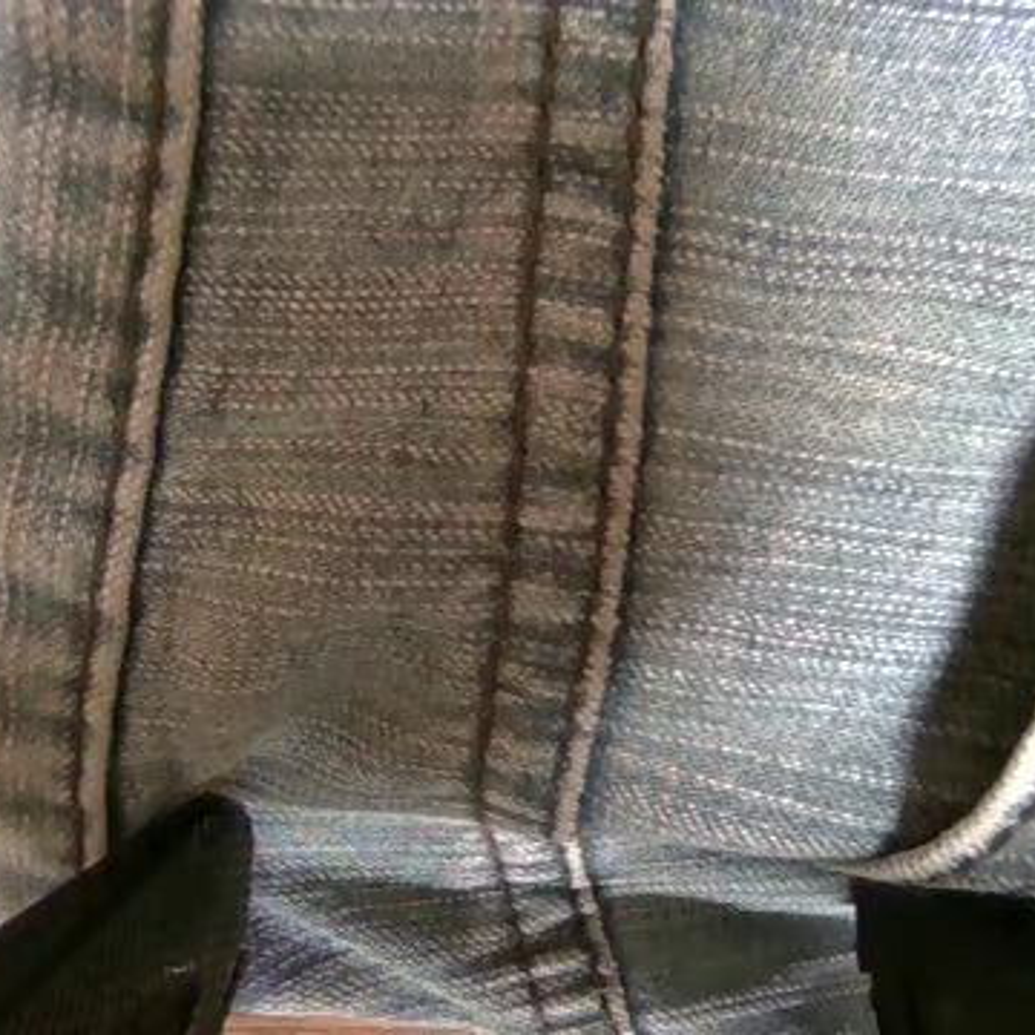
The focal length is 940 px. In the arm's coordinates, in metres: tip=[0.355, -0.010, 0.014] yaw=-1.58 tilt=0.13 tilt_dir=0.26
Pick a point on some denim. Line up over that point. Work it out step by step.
Denim: at (668, 449)
Spot straight below the gripper: (553, 850)
Offset right in the picture ≈ 0.010 m
Offset up in the picture ≈ 0.042 m
Picture right, in the arm's axes = (cos(yaw), sin(yaw)) = (cos(-1.58), sin(-1.58)) = (-0.009, -1.000)
Picture up, in the arm's axes = (-sin(yaw), cos(yaw)) = (1.000, -0.009)
Move = offset right × picture right + offset up × picture up = 0.010 × (-0.009, -1.000) + 0.042 × (1.000, -0.009) = (0.042, -0.010) m
Target = tip + move = (0.355, -0.010) + (0.042, -0.010) = (0.397, -0.020) m
Distance to move = √(0.042² + (-0.010)²) = 0.043 m
Lined up to begin with (within 0.02 m)? 0.043 ≥ 0.02, so no
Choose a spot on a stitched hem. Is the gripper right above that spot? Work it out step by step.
Stitched hem: at (176, 76)
Spot straight below the gripper: (553, 850)
Offset right in the picture ≈ -0.032 m
Offset up in the picture ≈ 0.072 m
Picture right, in the arm's axes = (cos(yaw), sin(yaw)) = (cos(-1.58), sin(-1.58)) = (-0.009, -1.000)
Picture up, in the arm's axes = (-sin(yaw), cos(yaw)) = (1.000, -0.009)
Move = offset right × picture right + offset up × picture up = -0.032 × (-0.009, -1.000) + 0.072 × (1.000, -0.009) = (0.072, 0.031) m
Target = tip + move = (0.355, -0.010) + (0.072, 0.031) = (0.427, 0.021) m
Distance to move = √(0.072² + 0.031²) = 0.078 m
Lined up (within 0.02 m)? 0.078 ≥ 0.02, so no
